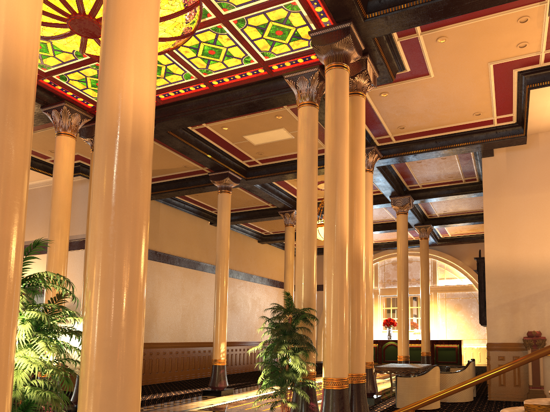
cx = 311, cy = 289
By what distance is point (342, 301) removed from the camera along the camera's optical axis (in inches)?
252

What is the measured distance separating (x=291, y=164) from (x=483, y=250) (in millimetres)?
12920

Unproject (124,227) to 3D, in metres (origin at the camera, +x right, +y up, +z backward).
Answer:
(-1.13, 0.37, -2.79)

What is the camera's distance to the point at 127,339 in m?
2.76

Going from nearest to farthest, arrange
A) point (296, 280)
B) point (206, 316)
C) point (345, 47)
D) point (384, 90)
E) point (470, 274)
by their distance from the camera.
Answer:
point (345, 47), point (296, 280), point (384, 90), point (206, 316), point (470, 274)

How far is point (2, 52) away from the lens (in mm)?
2125

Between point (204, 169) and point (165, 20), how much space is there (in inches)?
270

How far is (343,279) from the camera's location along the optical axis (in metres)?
6.43

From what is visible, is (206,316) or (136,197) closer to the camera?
(136,197)

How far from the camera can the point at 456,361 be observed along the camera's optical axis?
62.8ft

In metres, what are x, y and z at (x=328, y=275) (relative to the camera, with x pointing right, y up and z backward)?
(0.23, 0.19, -6.44)

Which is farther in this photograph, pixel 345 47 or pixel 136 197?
pixel 345 47

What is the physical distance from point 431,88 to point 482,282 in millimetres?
4800

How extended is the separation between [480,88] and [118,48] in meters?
7.81

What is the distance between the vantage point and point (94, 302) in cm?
273

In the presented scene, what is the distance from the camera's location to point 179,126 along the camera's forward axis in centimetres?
981

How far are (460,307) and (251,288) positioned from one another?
9.83m

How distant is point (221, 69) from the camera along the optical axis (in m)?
8.24

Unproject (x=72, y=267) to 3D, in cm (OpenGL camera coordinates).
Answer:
(-692, 63, -1351)

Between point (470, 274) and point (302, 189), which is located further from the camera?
point (470, 274)

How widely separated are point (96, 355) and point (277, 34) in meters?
6.39

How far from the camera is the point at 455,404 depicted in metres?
10.3

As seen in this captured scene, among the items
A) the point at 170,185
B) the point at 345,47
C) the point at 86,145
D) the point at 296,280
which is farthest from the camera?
the point at 170,185
